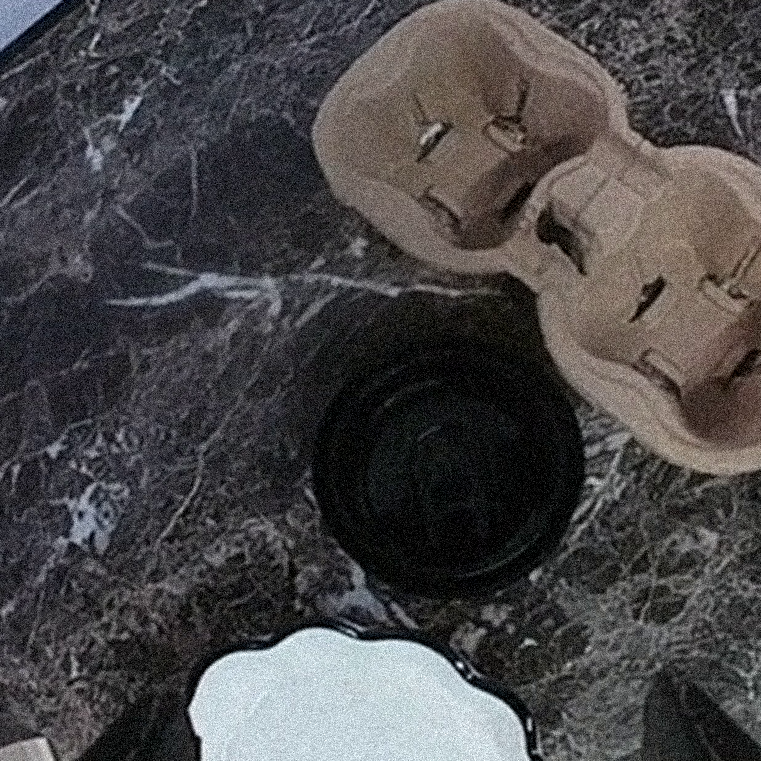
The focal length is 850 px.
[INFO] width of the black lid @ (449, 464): 9.2 cm
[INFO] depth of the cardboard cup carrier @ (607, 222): 28.4 cm
